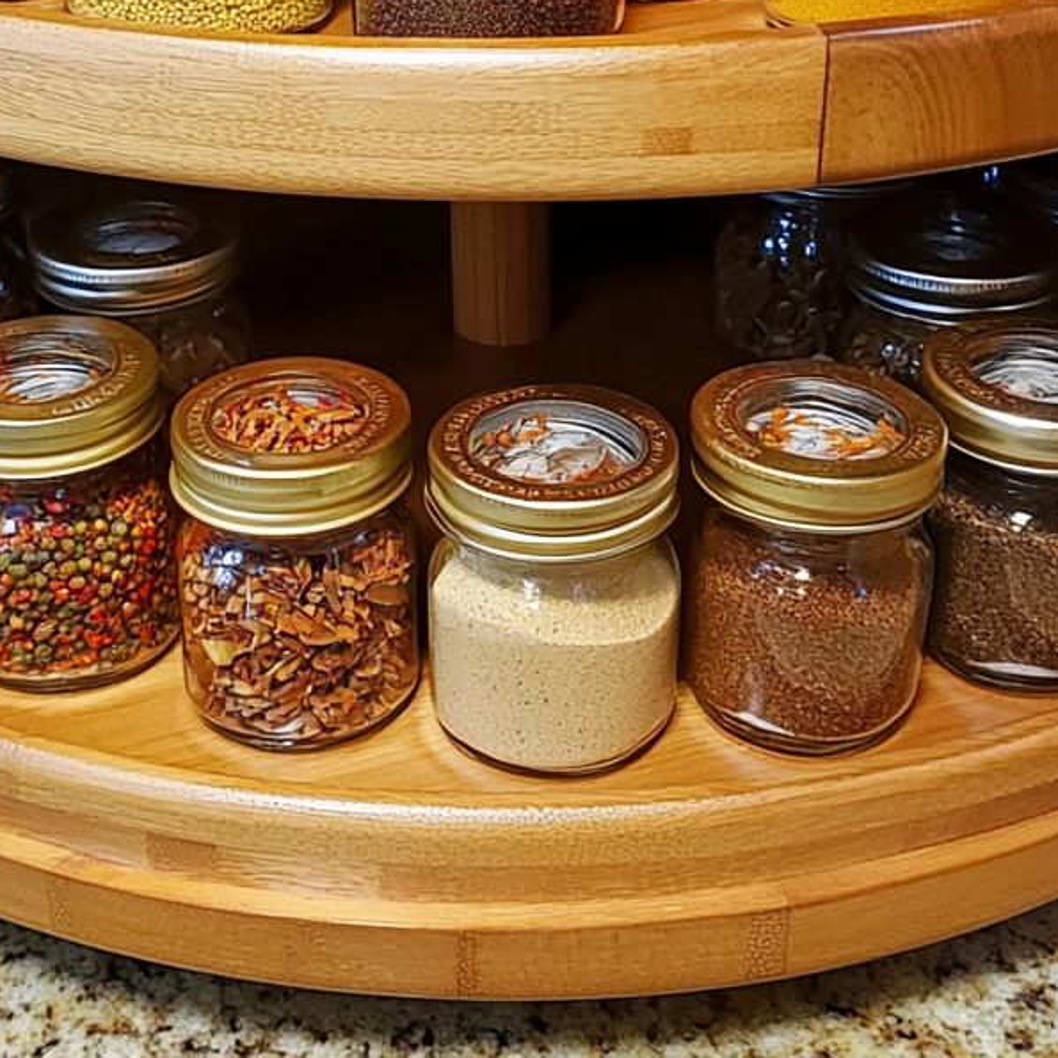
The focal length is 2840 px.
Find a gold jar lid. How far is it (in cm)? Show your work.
Position in the image: (818, 445)
Edges: (690, 427), (945, 464)
Span in the image = √((945 - 690)² + (464 - 427)²) = 258 px
Real span ≈ 6.6 cm
Distance = focal length · real span / span in the image = 2840 · 6.6 / 258 = 72.7 cm
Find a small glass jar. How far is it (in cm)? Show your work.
Position in the image: (294, 552)
Edges: (290, 360), (303, 745)
Span in the image = √((303 - 290)² + (745 - 360)²) = 385 px
Real span ≈ 10.0 cm
Distance = focal length · real span / span in the image = 2840 · 10.0 / 385 = 73.8 cm
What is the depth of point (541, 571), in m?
0.723
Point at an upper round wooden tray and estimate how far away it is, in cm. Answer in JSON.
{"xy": [530, 93], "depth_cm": 64.4}
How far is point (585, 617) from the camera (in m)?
0.723
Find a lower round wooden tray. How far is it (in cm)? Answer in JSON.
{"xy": [431, 809], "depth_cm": 71.4}
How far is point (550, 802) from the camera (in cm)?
71.7
